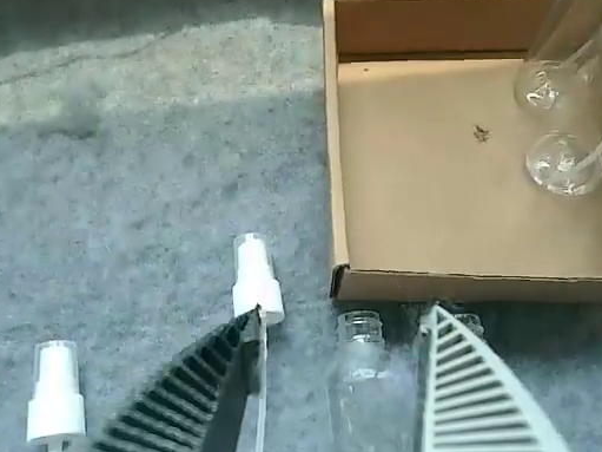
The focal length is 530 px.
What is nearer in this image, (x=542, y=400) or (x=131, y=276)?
(x=542, y=400)

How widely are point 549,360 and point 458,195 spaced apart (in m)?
0.087

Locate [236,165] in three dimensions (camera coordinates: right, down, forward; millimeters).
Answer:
(-34, -32, 282)

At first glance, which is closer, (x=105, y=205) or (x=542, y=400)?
(x=542, y=400)

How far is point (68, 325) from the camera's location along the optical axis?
24.4cm

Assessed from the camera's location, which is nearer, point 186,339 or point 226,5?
point 186,339

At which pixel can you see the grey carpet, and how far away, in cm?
[74,201], 27.3 cm

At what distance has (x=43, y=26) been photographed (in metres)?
0.328

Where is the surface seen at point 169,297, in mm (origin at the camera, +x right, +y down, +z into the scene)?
(-63, 34, 250)

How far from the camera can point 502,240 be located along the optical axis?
260 mm

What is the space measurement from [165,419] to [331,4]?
0.773ft

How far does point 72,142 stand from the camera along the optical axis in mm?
290

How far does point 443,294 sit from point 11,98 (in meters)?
0.261

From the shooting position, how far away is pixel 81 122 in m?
0.296

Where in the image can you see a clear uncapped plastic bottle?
(365, 372)

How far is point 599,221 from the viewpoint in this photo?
0.867 feet

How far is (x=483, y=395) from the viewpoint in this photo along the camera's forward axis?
97 millimetres

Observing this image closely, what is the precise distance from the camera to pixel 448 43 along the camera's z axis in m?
0.303

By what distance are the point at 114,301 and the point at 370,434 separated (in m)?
0.132
